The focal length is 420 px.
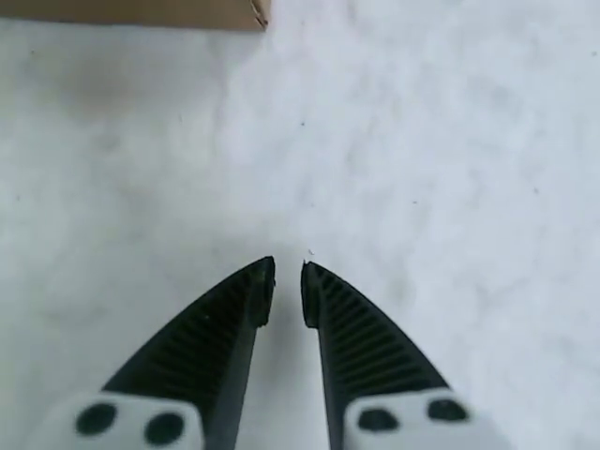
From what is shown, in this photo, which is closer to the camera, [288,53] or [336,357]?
[336,357]

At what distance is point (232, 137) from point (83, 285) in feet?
0.260

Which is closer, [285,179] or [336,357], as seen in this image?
[336,357]

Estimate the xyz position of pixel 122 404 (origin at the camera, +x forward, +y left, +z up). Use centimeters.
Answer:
(7.5, 3.3, -3.2)

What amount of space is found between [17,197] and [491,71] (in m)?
0.189

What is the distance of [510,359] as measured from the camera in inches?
5.76

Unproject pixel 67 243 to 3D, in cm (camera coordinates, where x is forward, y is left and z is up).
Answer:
(16.3, 9.2, -0.7)

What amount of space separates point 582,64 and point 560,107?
0.019 metres

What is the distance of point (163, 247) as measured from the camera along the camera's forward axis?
0.524ft

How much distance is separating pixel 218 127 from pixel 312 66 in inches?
1.70

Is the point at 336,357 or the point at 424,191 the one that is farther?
the point at 424,191

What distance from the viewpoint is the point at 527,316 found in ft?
0.483

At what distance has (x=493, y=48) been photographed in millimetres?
159

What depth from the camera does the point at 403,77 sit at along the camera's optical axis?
0.525 ft

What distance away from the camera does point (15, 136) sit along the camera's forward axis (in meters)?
0.169

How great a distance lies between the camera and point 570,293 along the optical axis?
14.7cm

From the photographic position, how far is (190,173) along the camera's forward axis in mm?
162

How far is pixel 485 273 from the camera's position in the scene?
15.0 centimetres

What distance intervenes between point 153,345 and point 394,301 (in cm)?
8.7

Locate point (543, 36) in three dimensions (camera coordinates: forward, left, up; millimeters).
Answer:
(158, -88, 70)

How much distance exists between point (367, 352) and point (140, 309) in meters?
0.097
